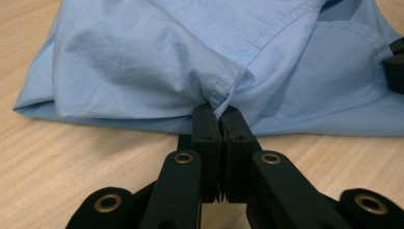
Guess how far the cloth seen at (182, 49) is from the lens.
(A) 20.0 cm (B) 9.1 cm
(B)
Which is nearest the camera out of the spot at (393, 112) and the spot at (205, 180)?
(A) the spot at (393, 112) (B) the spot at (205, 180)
(B)
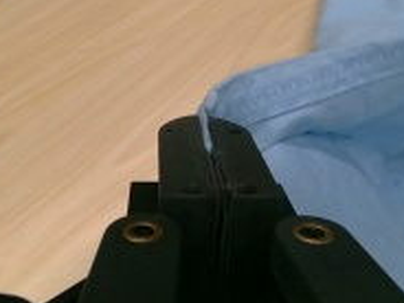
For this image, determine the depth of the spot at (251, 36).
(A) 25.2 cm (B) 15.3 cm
(A)
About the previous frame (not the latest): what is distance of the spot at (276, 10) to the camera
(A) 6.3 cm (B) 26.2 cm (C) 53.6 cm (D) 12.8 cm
(D)
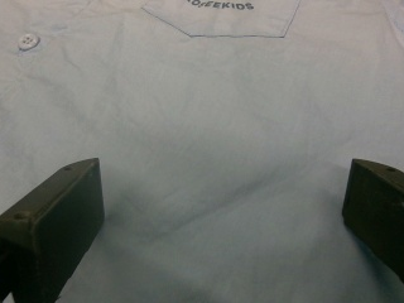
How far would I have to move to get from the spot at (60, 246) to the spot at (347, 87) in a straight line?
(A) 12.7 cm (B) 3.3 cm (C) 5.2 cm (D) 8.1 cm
(A)
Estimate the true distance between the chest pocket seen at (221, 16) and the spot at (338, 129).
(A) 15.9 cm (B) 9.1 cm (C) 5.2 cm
(B)
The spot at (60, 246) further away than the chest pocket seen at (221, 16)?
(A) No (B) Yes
(A)
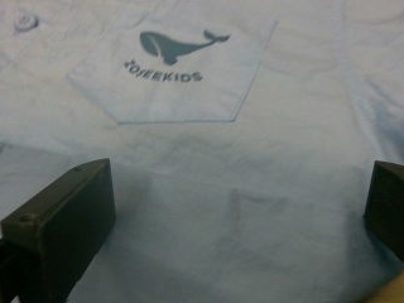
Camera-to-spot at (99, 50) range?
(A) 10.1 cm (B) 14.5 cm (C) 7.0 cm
(B)
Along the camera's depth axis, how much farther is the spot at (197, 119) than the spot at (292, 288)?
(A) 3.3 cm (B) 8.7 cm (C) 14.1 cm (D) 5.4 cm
(A)
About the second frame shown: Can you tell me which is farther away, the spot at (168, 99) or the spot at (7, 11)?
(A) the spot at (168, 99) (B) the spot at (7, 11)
(B)
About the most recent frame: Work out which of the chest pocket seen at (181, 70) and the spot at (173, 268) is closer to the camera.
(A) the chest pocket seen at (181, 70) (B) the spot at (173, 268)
(B)
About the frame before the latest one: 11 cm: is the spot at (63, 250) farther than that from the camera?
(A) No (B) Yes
(A)
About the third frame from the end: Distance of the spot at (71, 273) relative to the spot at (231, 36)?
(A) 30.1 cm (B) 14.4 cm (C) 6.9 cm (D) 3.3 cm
(B)
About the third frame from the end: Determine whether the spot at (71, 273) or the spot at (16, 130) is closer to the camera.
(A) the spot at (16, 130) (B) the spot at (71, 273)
(B)
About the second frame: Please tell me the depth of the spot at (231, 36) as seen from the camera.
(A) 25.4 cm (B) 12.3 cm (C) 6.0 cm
(A)
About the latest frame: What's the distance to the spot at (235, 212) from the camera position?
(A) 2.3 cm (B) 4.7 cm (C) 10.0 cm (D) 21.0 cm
(C)
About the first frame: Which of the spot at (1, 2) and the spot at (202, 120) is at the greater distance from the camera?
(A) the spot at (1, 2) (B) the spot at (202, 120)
(A)
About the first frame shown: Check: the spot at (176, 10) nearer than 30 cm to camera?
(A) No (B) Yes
(B)
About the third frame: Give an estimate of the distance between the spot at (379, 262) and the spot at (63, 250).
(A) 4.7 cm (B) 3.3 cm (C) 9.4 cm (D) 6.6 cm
(C)
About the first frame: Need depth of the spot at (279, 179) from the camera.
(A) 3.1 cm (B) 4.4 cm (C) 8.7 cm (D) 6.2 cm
(D)
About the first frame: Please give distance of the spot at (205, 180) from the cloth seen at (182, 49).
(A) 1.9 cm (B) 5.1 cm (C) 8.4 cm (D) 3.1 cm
(B)
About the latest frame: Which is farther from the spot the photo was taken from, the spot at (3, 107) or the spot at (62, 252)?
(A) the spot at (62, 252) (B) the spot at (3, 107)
(B)
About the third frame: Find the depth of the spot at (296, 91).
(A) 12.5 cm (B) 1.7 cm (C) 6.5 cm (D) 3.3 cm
(A)
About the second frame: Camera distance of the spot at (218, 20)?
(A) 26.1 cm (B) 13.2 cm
(A)
